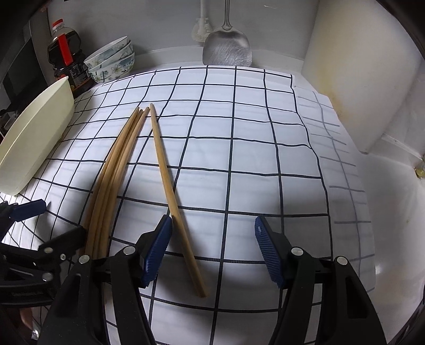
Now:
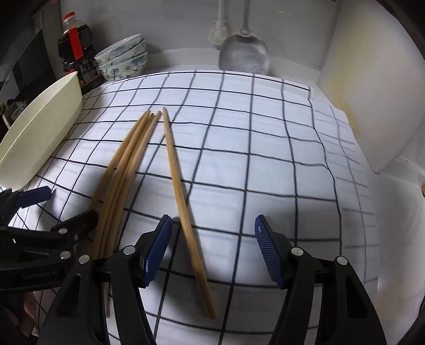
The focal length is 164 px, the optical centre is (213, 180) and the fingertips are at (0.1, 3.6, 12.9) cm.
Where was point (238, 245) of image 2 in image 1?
[225, 222]
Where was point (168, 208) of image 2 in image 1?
[157, 192]
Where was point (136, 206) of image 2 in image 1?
[128, 193]
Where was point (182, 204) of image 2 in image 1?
[170, 187]
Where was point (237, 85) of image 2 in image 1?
[220, 78]
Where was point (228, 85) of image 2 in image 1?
[212, 79]
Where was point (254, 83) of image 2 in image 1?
[236, 75]
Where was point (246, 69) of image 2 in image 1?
[230, 62]
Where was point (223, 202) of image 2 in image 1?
[208, 183]
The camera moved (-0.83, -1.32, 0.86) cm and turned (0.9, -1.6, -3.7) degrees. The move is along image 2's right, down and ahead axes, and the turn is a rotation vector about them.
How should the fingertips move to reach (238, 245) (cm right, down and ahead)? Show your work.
Match in image 1: (225, 222)
Lens distortion: too large to triangulate
Depth by eye ~ 11.5 cm
Right of the camera ~ 1.8 cm
Down from the camera ~ 4.8 cm
From the fingertips = (right, down, depth) - fingertips = (1.8, 4.8, 11.5) - (0.1, 3.6, 12.9) = (1.7, 1.2, -1.4) cm
Between the fingers? yes
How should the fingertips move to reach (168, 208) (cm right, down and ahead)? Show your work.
Match in image 1: (157, 192)
Lens distortion: small
Without the rotation = (157, 192) rotated by (-0.9, 1.6, 3.7) degrees = (161, 191)
Parallax in y = 191 - 208 = -17 px
Pixels from centre = 191 - 180 = 11 px
Depth = (focal length * move down - pixels from centre * move ahead) / parallax = (164 * (-1.32) - 11 * 0.86) / (-17) = (-216.48 - 9.46) / (-17) = -225.94 / (-17) = 13.3 cm
Right of the camera = (x - centre x) * depth / focal length = (168 - 213) * 13.3 / 164 = -3.6 cm
Down from the camera = (y - centre y) * depth / focal length = (208 - 180) * 13.3 / 164 = 2.3 cm
From the fingertips = (right, down, depth) - fingertips = (-3.6, 2.3, 13.3) - (0.1, 3.6, 12.9) = (-3.7, -1.3, 0.4) cm
Between the fingers? maybe
